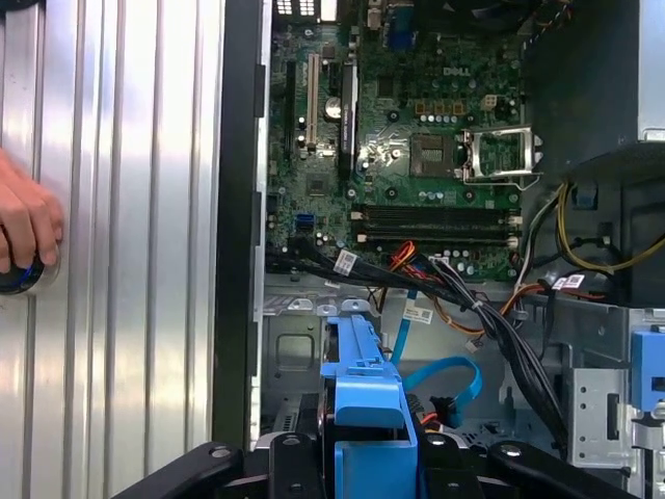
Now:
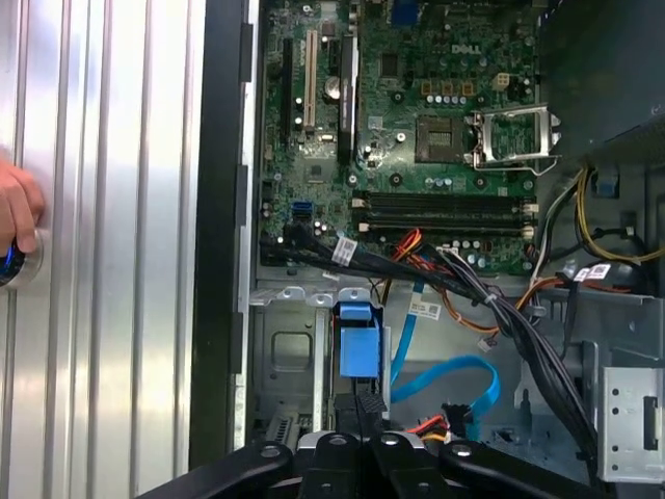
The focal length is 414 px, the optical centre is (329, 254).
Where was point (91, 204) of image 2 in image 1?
[106, 217]
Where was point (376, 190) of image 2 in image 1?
[373, 203]
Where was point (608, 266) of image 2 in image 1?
[582, 276]
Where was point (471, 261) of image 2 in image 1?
[460, 269]
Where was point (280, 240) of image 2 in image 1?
[284, 250]
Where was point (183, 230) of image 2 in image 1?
[192, 239]
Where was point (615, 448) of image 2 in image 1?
[582, 438]
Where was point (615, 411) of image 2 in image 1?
[583, 406]
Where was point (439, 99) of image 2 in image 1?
[431, 118]
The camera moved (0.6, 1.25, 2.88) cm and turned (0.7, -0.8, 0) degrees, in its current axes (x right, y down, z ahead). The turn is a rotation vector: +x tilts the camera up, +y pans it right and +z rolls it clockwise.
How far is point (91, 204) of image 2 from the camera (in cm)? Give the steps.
In image 1: (106, 217)
Lens distortion: small
With the camera's turn undone = (106, 217) rotated by (-0.7, 0.8, 0) degrees = (114, 222)
Disparity in x = 114 - 91 = 23 px
Pixels from centre = 114 - 329 = -215 px
Depth = (focal length * move right - pixels from centre * move ahead) / disparity = (414 * 0.6 - (-215) * 2.88) / 23 = (248.4 - (-619.2)) / 23 = 867.6 / 23 = 37.7 cm
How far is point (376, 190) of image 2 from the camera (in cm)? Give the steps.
In image 1: (373, 203)
Lens distortion: small
With the camera's turn undone = (373, 203) rotated by (-0.7, 0.8, 0) degrees = (379, 208)
Disparity in y = 208 - 190 = 18 px
Pixels from centre = 208 - 254 = -46 px
Depth = (focal length * move down - pixels from centre * move ahead) / disparity = (414 * 1.25 - (-46) * 2.88) / 18 = (517.5 - (-132.48)) / 18 = 649.98 / 18 = 36.1 cm
